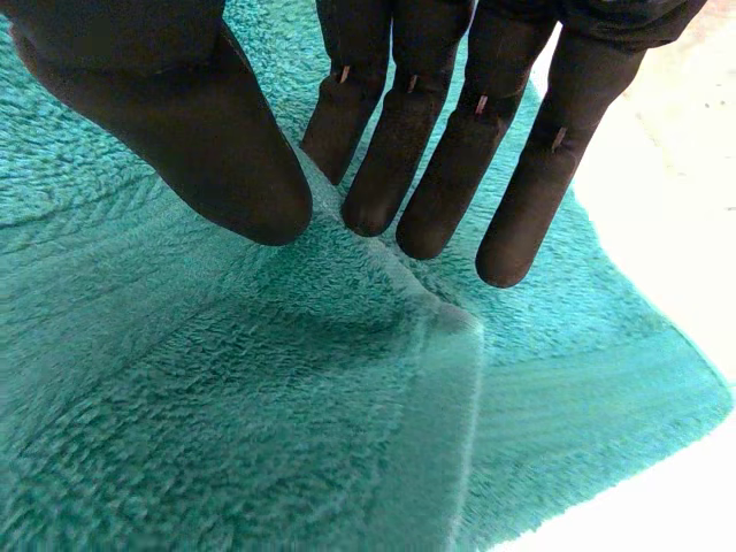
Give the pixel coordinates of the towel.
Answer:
(289, 437)

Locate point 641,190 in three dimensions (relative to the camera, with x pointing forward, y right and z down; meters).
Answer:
(0.387, 0.239, -0.071)

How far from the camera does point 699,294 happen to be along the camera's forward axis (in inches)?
13.97

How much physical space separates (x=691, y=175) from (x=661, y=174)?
0.115 feet

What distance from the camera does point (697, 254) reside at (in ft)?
1.30

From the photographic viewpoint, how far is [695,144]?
0.45m

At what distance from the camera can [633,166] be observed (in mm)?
406

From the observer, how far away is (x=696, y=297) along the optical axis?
349 mm

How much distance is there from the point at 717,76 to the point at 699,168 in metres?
0.09

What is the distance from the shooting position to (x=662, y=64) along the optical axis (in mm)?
470

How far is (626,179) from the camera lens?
378mm

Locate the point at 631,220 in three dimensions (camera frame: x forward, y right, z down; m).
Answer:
(0.344, 0.205, -0.040)

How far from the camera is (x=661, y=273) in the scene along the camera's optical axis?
1.095 ft
